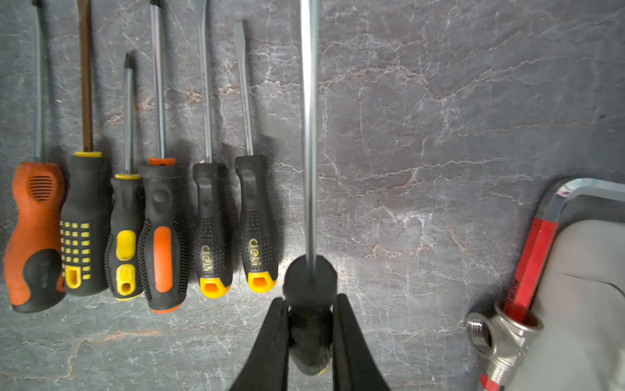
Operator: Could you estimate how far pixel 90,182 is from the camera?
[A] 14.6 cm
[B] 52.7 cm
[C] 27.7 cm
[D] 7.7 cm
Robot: A
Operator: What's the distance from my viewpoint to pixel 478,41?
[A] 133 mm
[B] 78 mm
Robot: A
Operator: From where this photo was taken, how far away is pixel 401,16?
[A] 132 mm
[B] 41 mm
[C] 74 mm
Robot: A
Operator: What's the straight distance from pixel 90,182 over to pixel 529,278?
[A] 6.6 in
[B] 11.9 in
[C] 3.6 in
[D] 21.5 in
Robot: B
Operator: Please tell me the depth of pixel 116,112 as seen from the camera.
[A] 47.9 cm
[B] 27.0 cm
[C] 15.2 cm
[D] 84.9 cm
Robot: C
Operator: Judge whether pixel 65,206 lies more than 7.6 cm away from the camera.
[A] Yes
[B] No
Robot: A
